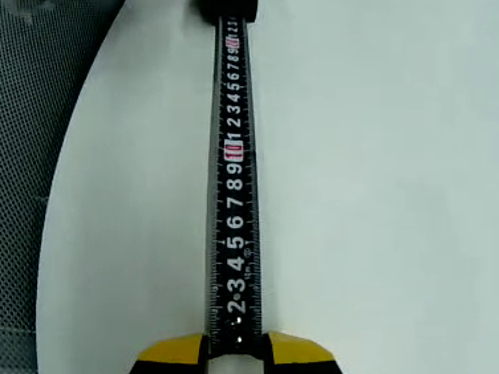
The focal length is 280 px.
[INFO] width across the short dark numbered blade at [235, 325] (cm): 2
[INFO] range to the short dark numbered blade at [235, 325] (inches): 4
